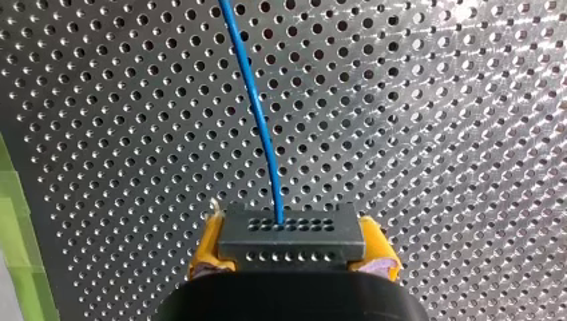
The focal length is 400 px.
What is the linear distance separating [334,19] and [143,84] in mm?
171

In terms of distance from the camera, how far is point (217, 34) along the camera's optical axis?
33.1 centimetres

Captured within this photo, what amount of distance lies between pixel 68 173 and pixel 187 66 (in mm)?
158

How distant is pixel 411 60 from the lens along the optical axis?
33.1 cm

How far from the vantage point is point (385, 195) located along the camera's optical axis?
14.81 inches

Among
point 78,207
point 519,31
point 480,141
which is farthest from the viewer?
point 78,207

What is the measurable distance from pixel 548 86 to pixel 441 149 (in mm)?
97

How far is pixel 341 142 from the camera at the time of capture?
0.359 metres

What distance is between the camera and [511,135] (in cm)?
35.2

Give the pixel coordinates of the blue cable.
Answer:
(258, 113)

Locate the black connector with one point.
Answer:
(292, 232)

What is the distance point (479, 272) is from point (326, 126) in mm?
216

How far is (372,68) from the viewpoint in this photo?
335mm

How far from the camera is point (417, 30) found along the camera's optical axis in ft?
1.058

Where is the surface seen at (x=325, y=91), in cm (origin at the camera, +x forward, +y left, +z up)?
(34.3, -3.5, 6.8)

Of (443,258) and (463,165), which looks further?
(443,258)

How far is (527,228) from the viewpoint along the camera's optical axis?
0.382m

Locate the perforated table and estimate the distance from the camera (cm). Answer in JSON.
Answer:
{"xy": [433, 134], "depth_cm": 35.3}

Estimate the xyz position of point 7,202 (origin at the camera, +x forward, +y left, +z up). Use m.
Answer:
(0.397, 0.274, -0.030)

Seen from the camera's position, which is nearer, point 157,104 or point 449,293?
point 157,104
